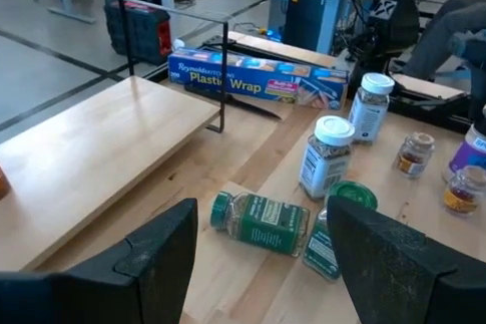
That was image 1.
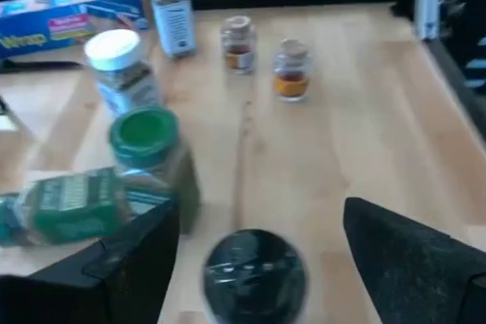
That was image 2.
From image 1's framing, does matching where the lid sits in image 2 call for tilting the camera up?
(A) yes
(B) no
(B)
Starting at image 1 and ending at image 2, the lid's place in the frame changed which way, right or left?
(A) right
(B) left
(B)
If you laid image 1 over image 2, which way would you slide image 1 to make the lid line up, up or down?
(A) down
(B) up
(B)
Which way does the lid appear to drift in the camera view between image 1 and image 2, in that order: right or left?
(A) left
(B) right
(A)
